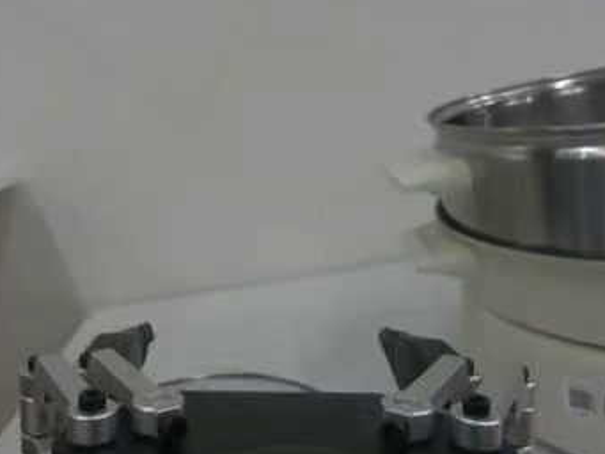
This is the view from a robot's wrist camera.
What is the direct line distance between the spot at (518, 54) and the spot at (368, 34)? Report lengths in cm. Answer: 17.8
Is it the case that the spot at (462, 197) is closer to the camera than the spot at (518, 54)? Answer: Yes
The spot at (462, 197) is how far from the spot at (243, 320)? Report lengths in cm. Answer: 36.1
From the camera, how far is the spot at (243, 320)? Report lengths in cm. Answer: 68.4
